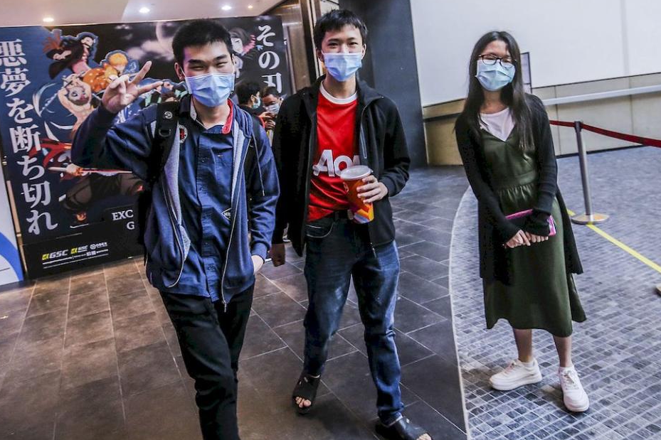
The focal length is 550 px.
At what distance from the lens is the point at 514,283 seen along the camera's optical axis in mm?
2483

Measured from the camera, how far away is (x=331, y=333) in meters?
2.45

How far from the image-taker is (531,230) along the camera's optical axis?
2.34 meters

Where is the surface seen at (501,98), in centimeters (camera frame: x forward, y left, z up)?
(250, -78, 55)

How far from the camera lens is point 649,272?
12.9ft

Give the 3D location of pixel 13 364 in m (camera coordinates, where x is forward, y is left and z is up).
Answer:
(3.79, 2.18, -0.99)

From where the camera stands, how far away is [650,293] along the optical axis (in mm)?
3570

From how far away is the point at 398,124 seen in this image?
229 centimetres

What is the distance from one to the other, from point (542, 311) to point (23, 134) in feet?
19.3

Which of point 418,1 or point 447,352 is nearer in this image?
point 447,352

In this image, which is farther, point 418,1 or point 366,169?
point 418,1

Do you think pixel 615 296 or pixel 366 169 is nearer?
pixel 366 169

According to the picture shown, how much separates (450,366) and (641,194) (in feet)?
14.8

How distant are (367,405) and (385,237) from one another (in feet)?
3.08

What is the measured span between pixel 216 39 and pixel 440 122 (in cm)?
925

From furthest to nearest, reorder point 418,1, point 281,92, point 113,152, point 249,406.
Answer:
point 418,1 > point 281,92 > point 249,406 > point 113,152

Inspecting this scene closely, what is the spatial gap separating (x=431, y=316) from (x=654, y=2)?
865 centimetres

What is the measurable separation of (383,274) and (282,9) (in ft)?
21.9

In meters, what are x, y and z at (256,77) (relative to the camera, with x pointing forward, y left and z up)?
(6.22, 0.83, 1.61)

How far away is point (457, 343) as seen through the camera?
322 centimetres

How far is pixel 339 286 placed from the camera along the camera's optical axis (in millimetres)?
2325

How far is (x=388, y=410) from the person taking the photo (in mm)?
2299

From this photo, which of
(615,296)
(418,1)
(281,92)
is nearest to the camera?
(615,296)
